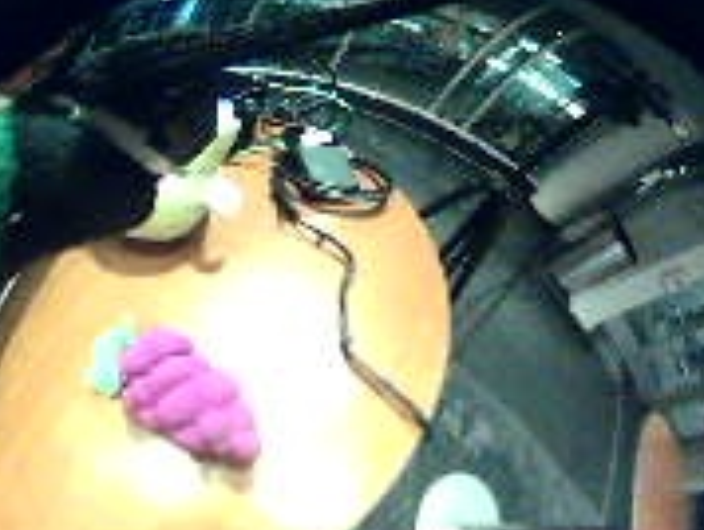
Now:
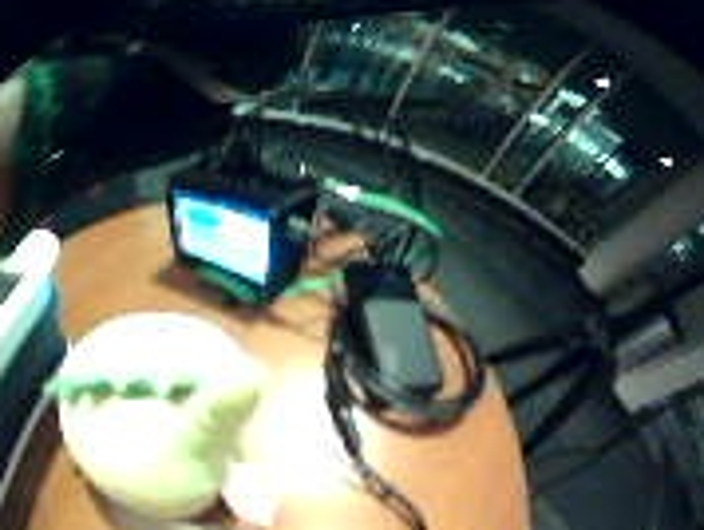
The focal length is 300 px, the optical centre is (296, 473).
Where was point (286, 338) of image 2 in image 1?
[241, 171]
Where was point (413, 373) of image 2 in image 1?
[336, 180]
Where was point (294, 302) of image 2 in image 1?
[247, 156]
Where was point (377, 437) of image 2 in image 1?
[312, 216]
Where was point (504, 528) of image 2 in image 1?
[423, 277]
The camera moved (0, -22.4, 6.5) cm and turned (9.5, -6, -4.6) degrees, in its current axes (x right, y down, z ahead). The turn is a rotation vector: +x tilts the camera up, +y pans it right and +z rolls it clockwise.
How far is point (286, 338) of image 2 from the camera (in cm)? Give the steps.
Same point in image 1: (241, 171)
Lens distortion: too large to triangulate
Depth ≈ 27.6 cm
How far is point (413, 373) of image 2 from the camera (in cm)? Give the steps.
Same point in image 1: (336, 180)
Lens distortion: too large to triangulate
Depth ≈ 24.5 cm
